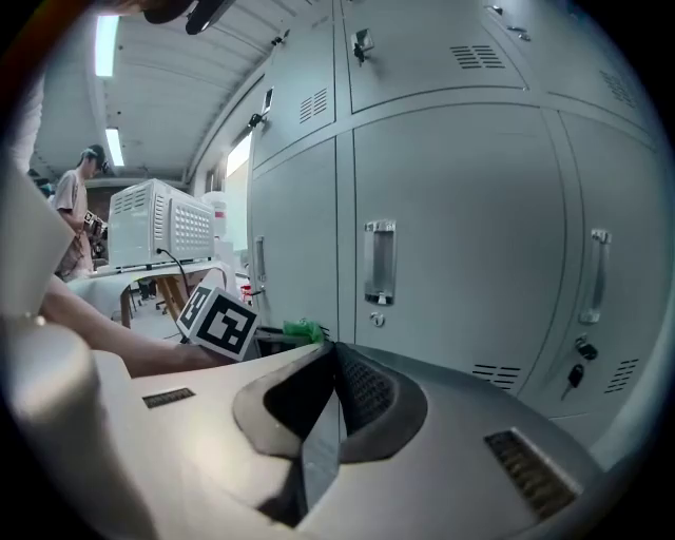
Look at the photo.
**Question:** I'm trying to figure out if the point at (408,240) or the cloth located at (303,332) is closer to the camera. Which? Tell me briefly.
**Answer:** Pretty sure it's the point at (408,240).

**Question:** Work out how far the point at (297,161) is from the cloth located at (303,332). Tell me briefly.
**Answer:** My estimate is 314 millimetres.

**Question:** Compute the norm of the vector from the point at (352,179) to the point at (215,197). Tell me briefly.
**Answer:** Looks like 1678 millimetres.

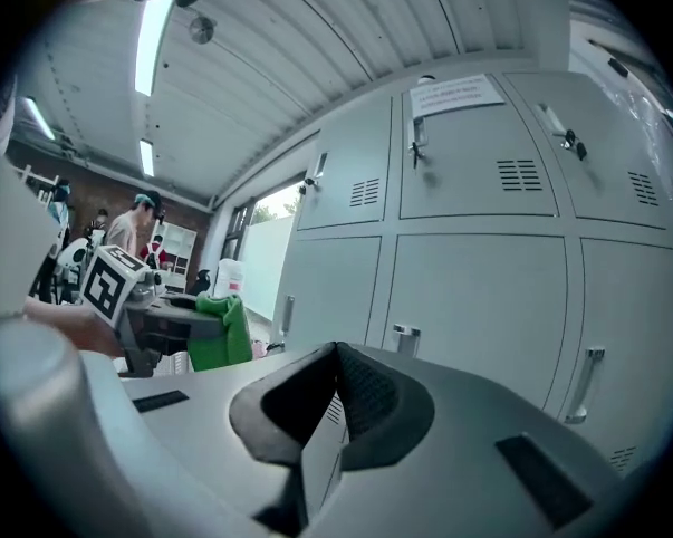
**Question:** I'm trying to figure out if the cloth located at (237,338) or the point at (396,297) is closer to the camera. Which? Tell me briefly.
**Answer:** Pretty sure it's the cloth located at (237,338).

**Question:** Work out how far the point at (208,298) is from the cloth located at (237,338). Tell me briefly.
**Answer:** My estimate is 65 millimetres.

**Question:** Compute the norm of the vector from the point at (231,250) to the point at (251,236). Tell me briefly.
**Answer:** Looks like 856 millimetres.

